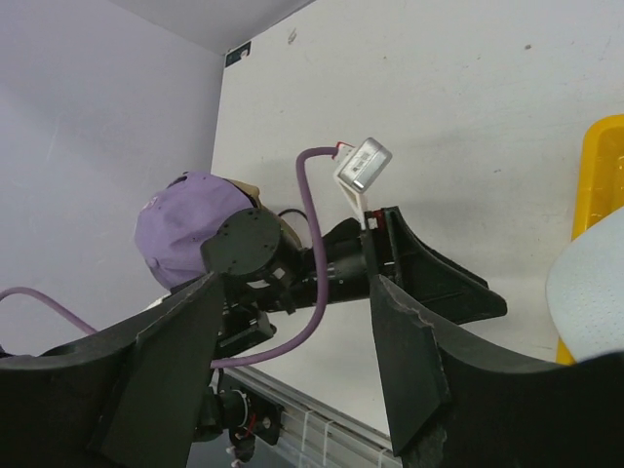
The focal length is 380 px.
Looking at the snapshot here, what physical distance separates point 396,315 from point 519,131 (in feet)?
1.317

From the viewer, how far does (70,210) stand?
785mm

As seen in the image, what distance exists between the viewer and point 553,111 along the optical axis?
398 millimetres

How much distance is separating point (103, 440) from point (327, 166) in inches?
23.52

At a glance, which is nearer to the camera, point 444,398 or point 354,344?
point 444,398

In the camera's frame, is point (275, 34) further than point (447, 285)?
Yes

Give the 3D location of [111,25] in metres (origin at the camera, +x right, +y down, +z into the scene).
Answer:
(-0.433, -0.462, 0.815)

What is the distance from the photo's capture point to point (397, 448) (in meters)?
0.106

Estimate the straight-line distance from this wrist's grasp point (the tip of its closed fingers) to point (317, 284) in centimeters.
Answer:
18.7

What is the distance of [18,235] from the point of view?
2.388ft

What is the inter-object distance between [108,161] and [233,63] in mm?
372

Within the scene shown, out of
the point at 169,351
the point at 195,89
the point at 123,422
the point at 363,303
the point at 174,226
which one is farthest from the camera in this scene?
the point at 195,89

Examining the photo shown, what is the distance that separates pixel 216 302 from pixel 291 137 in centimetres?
61.7

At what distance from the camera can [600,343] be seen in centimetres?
28.4

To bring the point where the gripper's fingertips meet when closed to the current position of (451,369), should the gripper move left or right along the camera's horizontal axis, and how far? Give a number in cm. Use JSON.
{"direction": "right", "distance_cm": 3.1}

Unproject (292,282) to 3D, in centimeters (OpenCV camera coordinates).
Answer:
(-1.7, 3.6, 32.5)

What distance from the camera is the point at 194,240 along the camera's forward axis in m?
0.490

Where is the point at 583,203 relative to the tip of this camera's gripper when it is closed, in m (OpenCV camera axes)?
(0.235, -0.047, 0.170)

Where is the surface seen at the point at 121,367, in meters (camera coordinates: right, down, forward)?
(-0.035, 0.023, 0.070)

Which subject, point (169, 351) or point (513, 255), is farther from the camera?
point (513, 255)

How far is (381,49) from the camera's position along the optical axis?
0.583 meters

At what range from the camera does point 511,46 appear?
1.438ft

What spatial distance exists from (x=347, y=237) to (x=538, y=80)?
0.284m

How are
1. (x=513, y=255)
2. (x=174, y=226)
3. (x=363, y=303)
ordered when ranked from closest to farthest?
(x=513, y=255) → (x=174, y=226) → (x=363, y=303)

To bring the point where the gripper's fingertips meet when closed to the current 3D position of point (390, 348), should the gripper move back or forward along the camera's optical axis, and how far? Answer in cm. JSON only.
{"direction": "back", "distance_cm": 3.4}

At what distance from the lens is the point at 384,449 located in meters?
0.498

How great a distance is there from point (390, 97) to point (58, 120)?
65.8 cm
